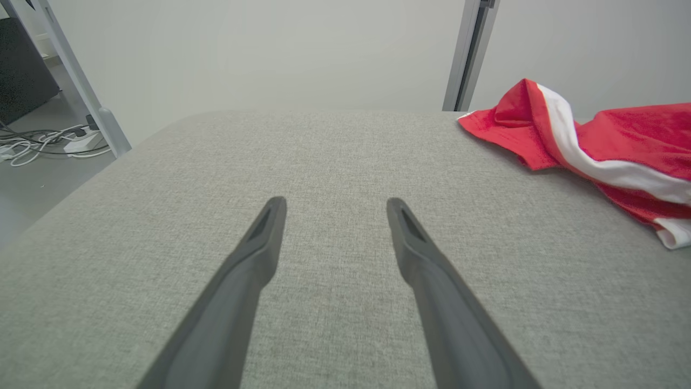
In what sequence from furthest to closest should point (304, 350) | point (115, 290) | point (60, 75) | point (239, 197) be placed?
point (60, 75) > point (239, 197) > point (115, 290) > point (304, 350)

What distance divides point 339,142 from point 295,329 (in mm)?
204

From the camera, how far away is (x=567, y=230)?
0.612 feet

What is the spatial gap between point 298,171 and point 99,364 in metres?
0.187

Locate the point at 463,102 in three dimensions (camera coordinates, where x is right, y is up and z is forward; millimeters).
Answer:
(294, 207, 650)

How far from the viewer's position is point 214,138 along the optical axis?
13.05 inches

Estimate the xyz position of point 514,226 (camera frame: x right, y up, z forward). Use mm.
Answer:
(124, -29, 192)

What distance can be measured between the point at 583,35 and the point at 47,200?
5.306 feet

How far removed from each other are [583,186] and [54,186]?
1472 millimetres

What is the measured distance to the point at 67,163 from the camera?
1.043 meters

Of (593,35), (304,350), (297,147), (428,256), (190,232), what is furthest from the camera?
(593,35)

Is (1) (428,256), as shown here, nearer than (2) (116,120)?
Yes

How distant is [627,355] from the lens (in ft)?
0.417

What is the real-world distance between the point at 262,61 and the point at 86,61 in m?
0.515

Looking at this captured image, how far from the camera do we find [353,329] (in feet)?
0.476

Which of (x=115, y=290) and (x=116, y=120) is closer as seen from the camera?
(x=115, y=290)

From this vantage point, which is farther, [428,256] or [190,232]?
[190,232]

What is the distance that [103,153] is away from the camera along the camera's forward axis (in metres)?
1.088

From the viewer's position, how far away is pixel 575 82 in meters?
0.576

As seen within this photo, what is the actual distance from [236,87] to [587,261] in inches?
29.61

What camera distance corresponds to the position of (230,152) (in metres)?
0.295

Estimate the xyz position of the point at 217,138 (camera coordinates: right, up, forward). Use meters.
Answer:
(-0.158, 0.060, 0.328)

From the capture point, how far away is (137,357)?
139mm
